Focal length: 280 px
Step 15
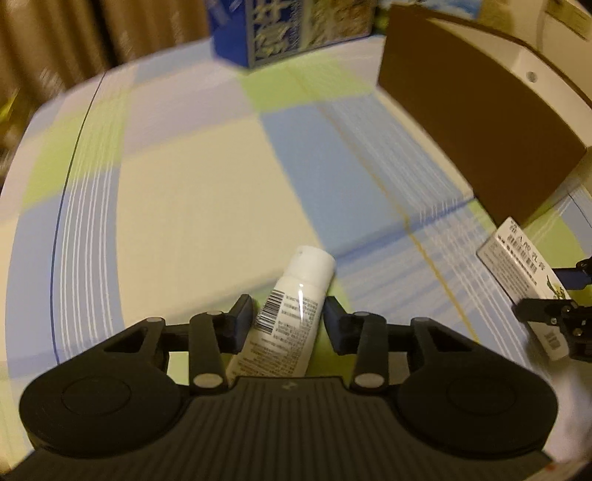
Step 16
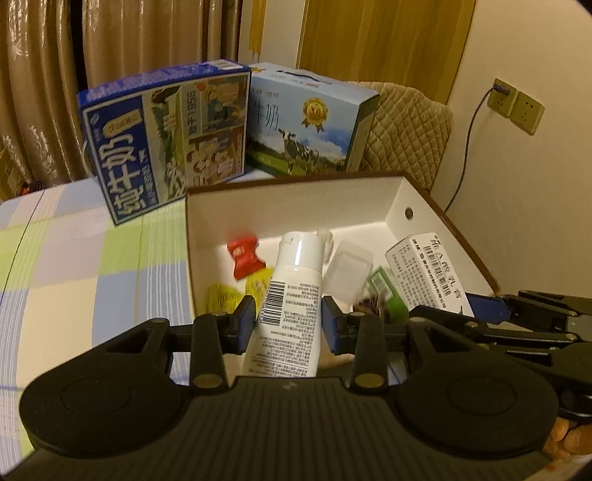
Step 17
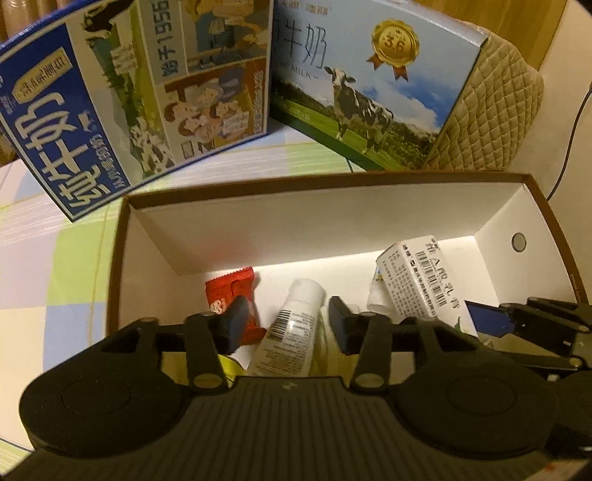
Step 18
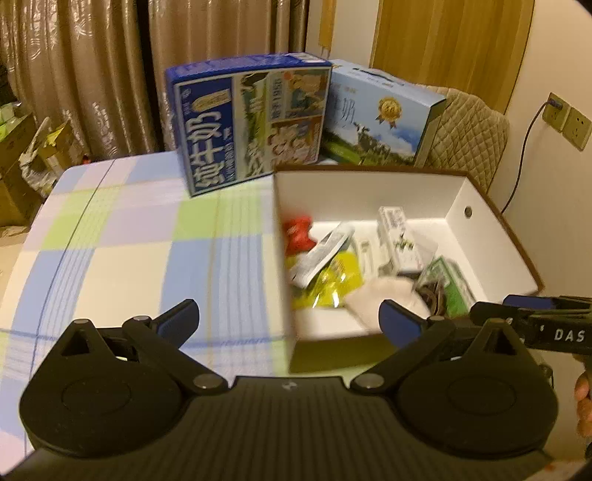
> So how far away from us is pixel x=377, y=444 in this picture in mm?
The camera depth at pixel x=377, y=444 is 40 millimetres.
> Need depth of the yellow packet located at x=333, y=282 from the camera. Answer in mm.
The range from the camera to the yellow packet located at x=333, y=282 is 364 millimetres.
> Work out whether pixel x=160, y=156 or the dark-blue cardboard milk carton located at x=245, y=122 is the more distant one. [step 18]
Between the dark-blue cardboard milk carton located at x=245, y=122 and pixel x=160, y=156, the one that lies farther from the camera is pixel x=160, y=156.
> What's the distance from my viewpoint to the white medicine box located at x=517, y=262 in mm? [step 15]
The distance from the camera to the white medicine box located at x=517, y=262 is 158 millimetres.
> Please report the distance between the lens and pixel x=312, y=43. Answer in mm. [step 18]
The estimated depth of pixel x=312, y=43 from the camera is 1029 millimetres.
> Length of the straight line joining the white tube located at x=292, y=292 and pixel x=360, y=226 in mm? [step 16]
The distance of the white tube located at x=292, y=292 from pixel x=360, y=226 is about 368 millimetres.
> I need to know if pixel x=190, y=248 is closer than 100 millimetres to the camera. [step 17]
nope
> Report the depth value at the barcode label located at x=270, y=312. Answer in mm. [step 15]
The distance between the lens and the barcode label located at x=270, y=312 is 143 millimetres.
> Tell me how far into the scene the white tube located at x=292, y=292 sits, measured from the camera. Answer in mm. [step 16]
The white tube located at x=292, y=292 is at a depth of 148 millimetres.
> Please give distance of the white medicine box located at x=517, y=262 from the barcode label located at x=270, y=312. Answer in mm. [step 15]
Straight-line distance, the white medicine box located at x=517, y=262 to the barcode label located at x=270, y=312: 188 millimetres.
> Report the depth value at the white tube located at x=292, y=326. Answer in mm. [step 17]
In camera coordinates, the white tube located at x=292, y=326 has a depth of 196 millimetres.
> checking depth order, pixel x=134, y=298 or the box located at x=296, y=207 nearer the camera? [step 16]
When pixel x=134, y=298 and the box located at x=296, y=207 are compared by distance to the camera, the closer is pixel x=134, y=298.
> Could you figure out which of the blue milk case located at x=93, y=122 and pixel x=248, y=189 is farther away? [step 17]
As for the blue milk case located at x=93, y=122 and pixel x=248, y=189, the farther away is the blue milk case located at x=93, y=122.
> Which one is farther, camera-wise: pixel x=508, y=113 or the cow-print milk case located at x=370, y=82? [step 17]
From the camera's viewpoint, the farther of pixel x=508, y=113 and the cow-print milk case located at x=370, y=82 is pixel x=508, y=113.
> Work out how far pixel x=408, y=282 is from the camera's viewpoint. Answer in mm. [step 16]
The camera depth at pixel x=408, y=282 is 179 millimetres.
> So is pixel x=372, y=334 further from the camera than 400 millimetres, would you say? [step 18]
nope
